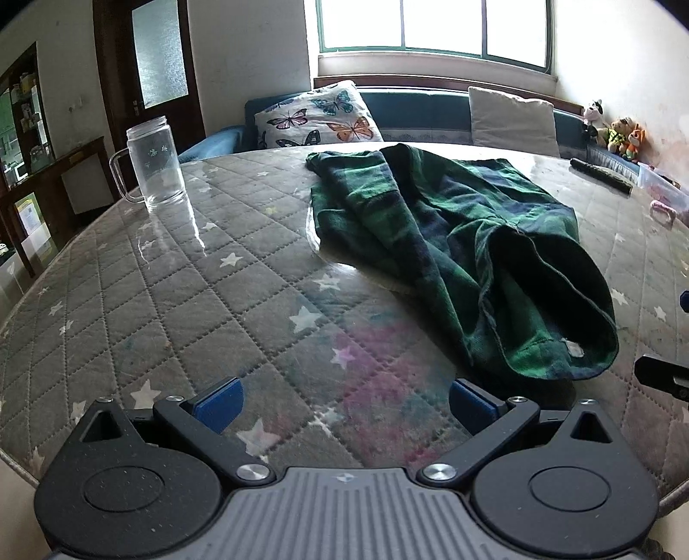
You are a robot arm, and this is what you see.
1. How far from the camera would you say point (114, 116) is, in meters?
About 1.683 m.
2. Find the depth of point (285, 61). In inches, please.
About 61.0 in.
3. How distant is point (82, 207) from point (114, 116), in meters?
About 0.958 m.
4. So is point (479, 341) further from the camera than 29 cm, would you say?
No.
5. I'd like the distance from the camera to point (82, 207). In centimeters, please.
About 210.6 cm.
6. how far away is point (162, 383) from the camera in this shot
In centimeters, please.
About 18.8 cm.
